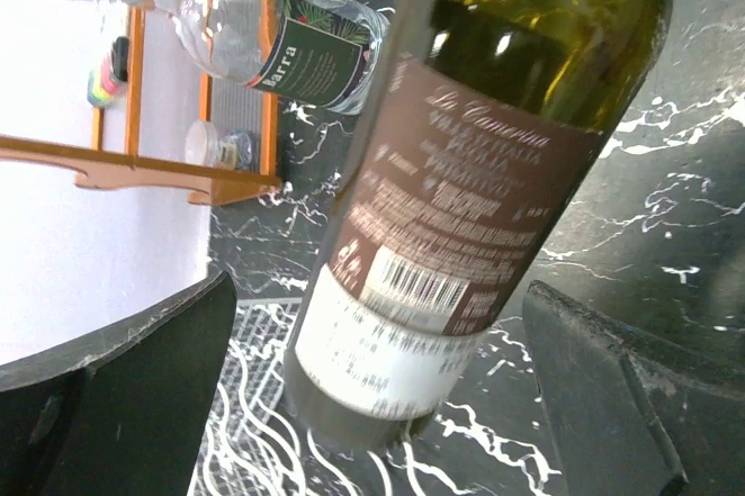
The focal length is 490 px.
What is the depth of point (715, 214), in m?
0.236
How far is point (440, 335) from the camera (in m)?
0.161
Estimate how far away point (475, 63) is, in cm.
12.5
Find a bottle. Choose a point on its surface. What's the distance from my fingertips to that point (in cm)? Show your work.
Where the fingertips would meet: pixel (374, 289), depth ≈ 14.9 cm
Bottle: pixel (526, 37), depth ≈ 12.1 cm
Forward = object depth - fingertip depth = 12.1 - 14.9 = -2.8 cm
Right of the fingertips ≈ 3.8 cm
Down from the fingertips ≈ -6.6 cm
Total distance = √(forward² + right² + down²) = √((-2.8)² + 3.8² + (-6.6)²) = 8.1 cm
